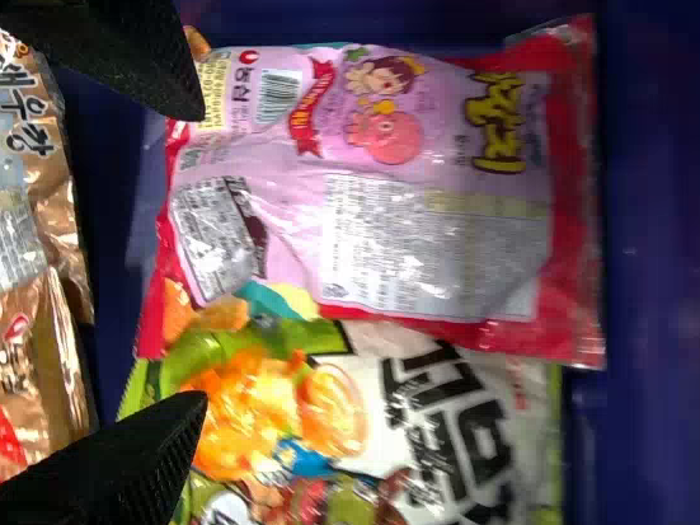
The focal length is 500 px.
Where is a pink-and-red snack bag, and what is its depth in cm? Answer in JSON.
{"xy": [408, 187], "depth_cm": 23.1}
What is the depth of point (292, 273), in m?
0.24
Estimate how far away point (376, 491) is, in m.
0.24
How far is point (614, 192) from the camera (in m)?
0.25
